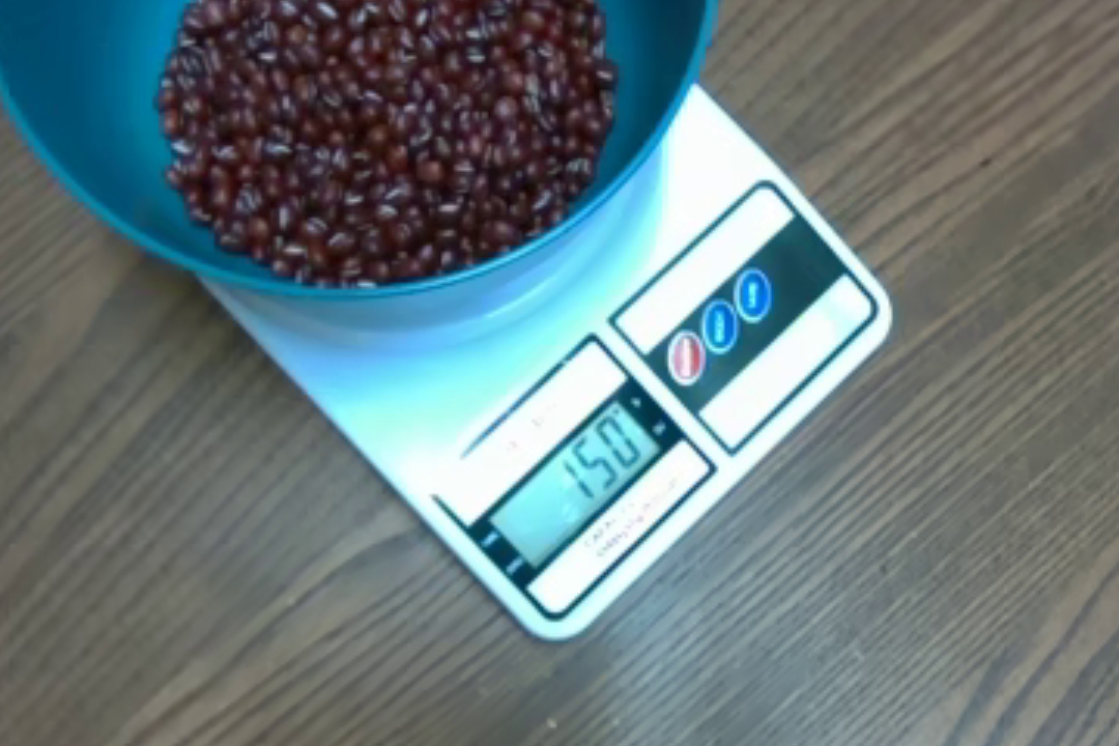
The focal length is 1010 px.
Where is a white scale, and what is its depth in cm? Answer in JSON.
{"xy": [601, 377], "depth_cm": 30.0}
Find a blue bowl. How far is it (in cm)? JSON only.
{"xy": [79, 7], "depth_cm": 24.8}
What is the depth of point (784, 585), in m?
0.317
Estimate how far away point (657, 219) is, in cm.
30.4
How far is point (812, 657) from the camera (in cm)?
31.5
